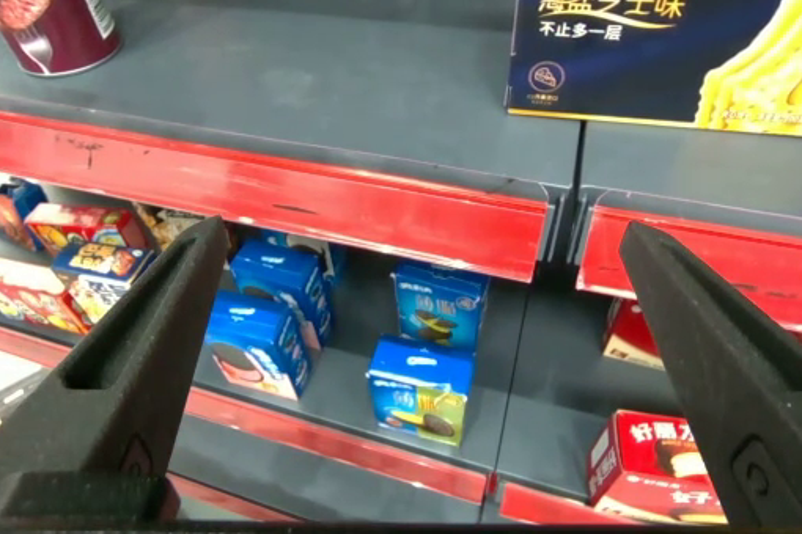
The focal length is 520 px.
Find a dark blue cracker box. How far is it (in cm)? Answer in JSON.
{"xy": [419, 376], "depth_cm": 46.9}
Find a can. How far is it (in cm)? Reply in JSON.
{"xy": [41, 2], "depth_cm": 30.1}
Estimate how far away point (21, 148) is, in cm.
31.5
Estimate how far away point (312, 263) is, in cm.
56.6
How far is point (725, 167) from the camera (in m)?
0.225
